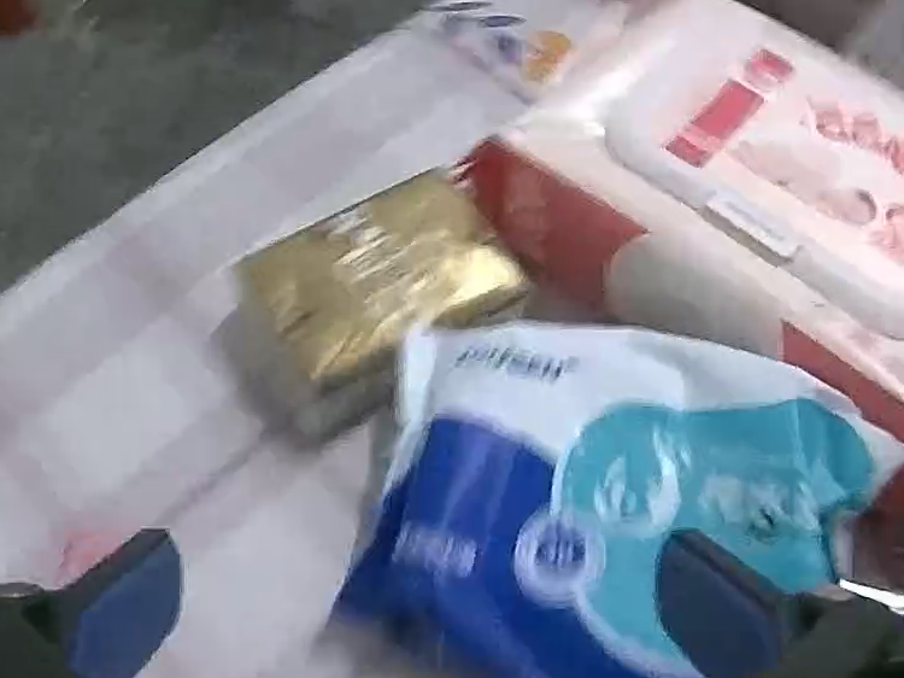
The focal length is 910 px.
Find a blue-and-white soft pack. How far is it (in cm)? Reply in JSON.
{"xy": [533, 526], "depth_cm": 19.3}
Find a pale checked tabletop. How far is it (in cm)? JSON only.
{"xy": [27, 430], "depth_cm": 26.1}
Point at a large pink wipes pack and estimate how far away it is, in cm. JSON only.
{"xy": [798, 224], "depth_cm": 21.8}
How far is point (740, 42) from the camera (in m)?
0.260
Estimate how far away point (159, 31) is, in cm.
106.3
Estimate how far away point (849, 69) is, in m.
0.247
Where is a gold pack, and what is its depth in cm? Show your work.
Position in the image: (382, 285)
Edges: (240, 381), (480, 217)
Apparent span = √((480 − 240)² + (381 − 217)²) = 291 px
Physical span ≈ 8.6 cm
Depth = focal length × physical span ÷ apparent span = 910 × 8.6 ÷ 291 = 26.9 cm
